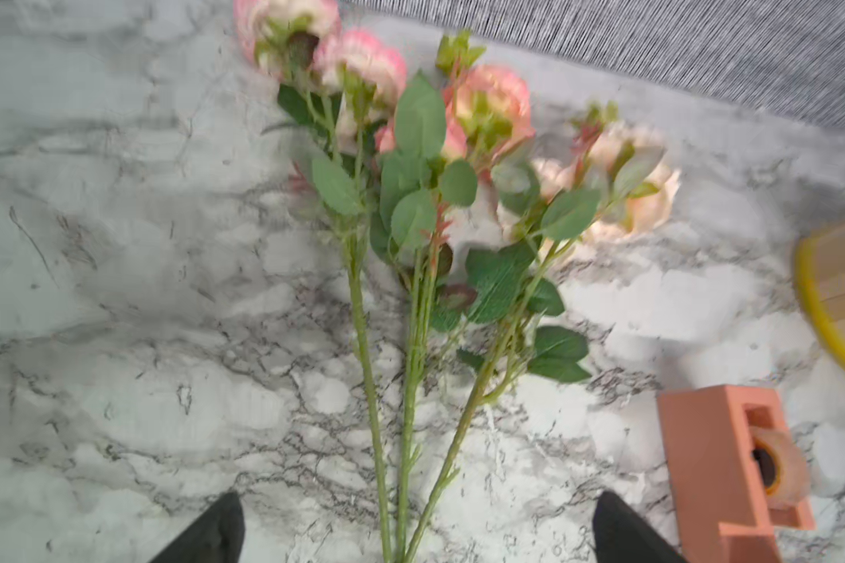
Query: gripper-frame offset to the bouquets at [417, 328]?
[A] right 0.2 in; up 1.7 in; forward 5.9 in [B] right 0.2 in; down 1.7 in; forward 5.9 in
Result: [B]
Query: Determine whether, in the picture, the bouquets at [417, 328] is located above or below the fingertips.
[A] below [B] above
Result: [B]
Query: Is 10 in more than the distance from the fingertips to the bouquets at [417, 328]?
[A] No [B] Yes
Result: [B]
